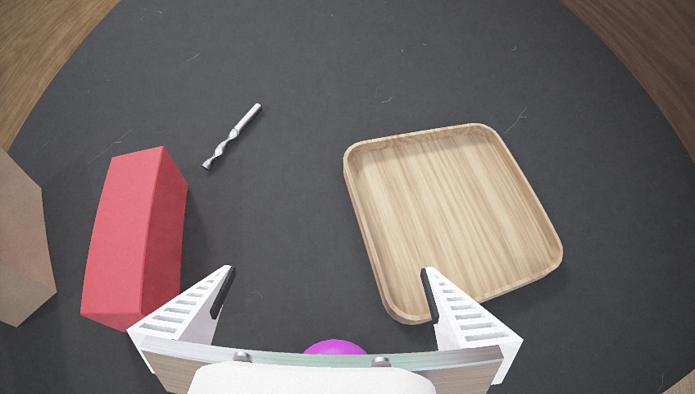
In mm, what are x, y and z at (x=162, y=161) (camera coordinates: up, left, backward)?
(24, 123, -194)

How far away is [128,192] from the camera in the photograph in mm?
177

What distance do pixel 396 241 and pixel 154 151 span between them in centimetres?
17.4

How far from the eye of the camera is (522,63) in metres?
0.335

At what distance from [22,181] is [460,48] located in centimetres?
48.6

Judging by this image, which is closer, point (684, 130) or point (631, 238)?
point (631, 238)

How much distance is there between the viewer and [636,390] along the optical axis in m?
0.143

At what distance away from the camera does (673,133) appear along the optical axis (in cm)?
29.0

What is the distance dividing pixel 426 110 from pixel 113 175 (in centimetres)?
25.8

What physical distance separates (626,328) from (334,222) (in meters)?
0.239

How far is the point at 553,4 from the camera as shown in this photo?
0.469 metres

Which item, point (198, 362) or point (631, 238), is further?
point (631, 238)

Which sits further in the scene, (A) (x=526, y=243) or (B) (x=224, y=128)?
(B) (x=224, y=128)

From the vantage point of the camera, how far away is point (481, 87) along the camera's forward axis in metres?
0.303

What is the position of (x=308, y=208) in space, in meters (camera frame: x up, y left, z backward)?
(-0.008, 0.027, -0.227)

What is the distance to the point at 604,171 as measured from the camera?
248mm

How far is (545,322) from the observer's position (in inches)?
7.05
